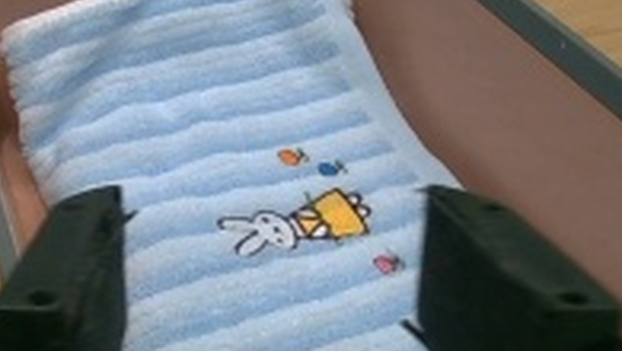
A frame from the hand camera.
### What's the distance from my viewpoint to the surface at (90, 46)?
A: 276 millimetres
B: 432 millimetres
A

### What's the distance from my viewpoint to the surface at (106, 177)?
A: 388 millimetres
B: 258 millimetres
B

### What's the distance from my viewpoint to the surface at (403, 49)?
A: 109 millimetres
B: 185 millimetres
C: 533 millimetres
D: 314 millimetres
D

